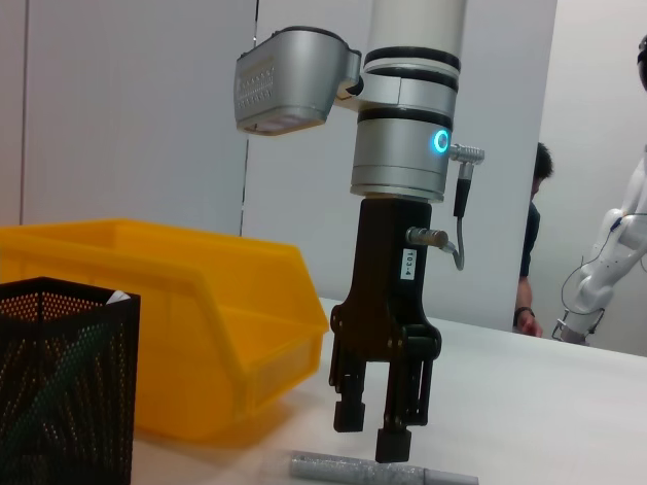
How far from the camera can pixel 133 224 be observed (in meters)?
0.560

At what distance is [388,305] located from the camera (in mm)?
348

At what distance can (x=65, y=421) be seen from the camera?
30.2 centimetres

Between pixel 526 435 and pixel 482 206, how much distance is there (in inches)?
15.84

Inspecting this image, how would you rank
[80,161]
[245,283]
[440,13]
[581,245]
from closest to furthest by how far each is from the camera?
[440,13] → [245,283] → [80,161] → [581,245]

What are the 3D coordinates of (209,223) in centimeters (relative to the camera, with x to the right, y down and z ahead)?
(-15.5, -2.5, 85.0)

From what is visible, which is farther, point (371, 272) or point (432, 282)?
point (432, 282)

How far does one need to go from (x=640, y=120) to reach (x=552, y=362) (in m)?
1.812

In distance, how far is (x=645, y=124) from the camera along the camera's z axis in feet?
7.147

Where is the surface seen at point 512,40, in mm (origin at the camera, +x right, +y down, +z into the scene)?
(237, -253, 794)

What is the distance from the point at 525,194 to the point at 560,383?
0.286 metres

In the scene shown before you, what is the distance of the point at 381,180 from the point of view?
0.348 meters

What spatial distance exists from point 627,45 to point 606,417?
1996mm

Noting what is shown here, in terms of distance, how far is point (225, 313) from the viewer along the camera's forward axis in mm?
525

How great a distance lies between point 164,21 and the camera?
0.702 metres

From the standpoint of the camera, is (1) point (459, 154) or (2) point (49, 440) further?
(1) point (459, 154)

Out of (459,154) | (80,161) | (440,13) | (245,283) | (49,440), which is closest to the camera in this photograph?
(49,440)

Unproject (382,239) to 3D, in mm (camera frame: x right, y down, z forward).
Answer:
(33, -2, 353)

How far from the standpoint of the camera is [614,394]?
58.9 cm

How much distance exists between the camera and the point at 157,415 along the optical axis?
1.364 ft

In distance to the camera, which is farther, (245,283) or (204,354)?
(245,283)

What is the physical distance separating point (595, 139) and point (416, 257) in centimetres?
212.2

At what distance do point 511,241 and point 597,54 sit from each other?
5.503 ft
